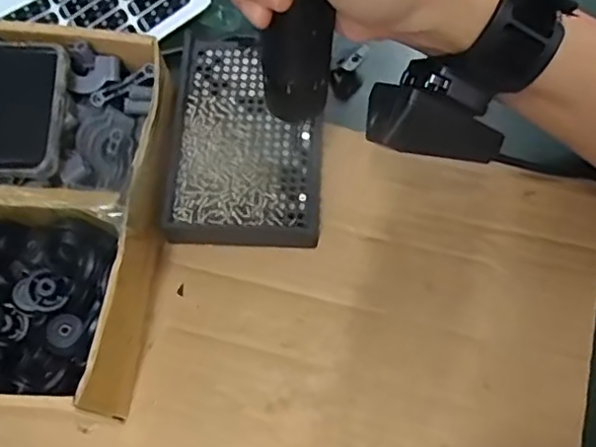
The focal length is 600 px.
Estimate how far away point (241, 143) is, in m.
0.359
